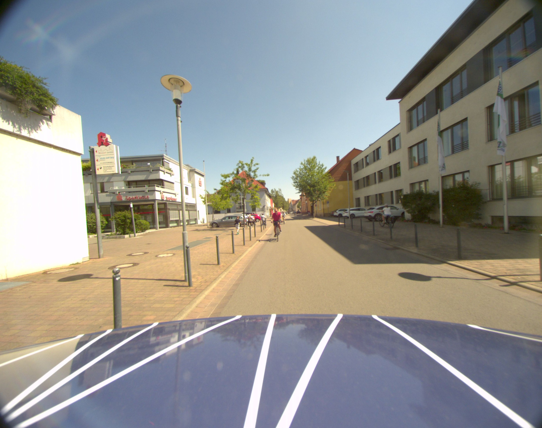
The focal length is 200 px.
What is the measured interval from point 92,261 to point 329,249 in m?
9.77

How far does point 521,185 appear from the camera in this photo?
973cm

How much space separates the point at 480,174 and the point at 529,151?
2365 millimetres

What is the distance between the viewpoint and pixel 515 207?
9.57 metres

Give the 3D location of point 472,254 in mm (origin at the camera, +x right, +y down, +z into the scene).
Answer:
(6697, 1330, 6374)

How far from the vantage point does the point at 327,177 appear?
39353mm

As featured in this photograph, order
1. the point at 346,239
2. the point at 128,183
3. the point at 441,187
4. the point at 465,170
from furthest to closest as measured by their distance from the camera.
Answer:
the point at 128,183
the point at 441,187
the point at 465,170
the point at 346,239

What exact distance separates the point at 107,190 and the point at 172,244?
64.2ft

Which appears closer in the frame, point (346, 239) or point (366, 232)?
point (346, 239)

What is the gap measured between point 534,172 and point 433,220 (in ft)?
20.6

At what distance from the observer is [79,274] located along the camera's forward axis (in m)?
5.93

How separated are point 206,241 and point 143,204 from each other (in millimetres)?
17080

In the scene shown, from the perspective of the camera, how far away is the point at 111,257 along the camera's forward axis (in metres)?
8.67

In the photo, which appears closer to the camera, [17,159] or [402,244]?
[17,159]

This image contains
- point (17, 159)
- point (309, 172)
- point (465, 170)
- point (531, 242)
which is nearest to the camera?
point (17, 159)

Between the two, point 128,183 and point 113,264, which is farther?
point 128,183

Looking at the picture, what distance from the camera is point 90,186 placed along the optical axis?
748 centimetres

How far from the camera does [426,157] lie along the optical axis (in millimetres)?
15771

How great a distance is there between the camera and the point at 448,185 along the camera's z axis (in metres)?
14.0

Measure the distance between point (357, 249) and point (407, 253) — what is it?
1.84 metres

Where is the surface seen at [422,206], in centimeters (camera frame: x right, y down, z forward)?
(1095, -51, 1399)

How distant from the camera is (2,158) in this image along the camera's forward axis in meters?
5.20

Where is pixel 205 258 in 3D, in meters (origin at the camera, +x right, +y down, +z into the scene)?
(-2.50, 1.72, 7.57)
